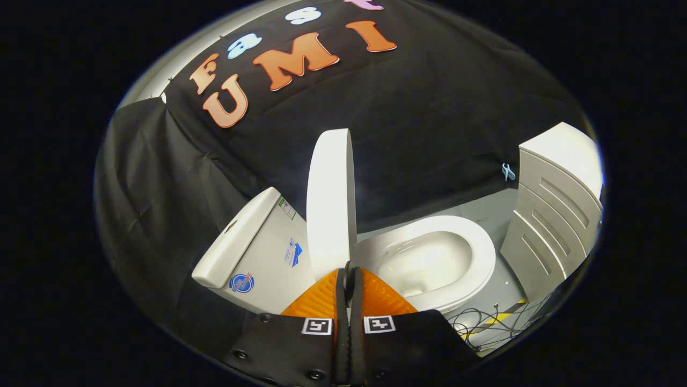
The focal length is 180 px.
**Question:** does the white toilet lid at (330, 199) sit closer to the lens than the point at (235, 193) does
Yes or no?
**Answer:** yes

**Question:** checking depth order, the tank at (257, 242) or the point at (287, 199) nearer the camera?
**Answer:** the tank at (257, 242)

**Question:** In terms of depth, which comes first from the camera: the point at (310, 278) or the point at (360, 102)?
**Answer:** the point at (310, 278)

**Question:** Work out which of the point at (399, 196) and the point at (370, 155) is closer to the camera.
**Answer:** the point at (370, 155)

